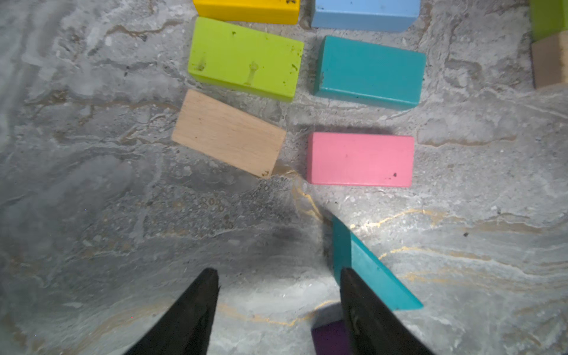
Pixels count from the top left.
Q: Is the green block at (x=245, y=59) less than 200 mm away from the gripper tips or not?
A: Yes
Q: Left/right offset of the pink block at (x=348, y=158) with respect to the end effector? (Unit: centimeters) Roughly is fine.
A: 4 cm to the right
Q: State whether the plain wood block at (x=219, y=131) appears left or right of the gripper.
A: Left
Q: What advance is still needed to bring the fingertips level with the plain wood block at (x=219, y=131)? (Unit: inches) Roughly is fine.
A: Roughly 2 in
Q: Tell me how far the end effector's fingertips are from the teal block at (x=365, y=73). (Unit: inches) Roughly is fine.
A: Roughly 4 in
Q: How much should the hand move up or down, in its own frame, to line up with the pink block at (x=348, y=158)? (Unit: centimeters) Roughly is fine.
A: 4 cm up
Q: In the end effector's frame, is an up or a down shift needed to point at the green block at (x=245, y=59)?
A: Up
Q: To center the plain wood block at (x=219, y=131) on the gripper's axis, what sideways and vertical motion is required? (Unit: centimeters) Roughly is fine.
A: 3 cm to the left; 5 cm up
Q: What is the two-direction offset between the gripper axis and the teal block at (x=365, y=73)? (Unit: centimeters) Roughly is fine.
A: 5 cm to the right; 8 cm up
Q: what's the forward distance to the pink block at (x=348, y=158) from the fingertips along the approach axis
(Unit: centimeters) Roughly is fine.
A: Roughly 4 cm
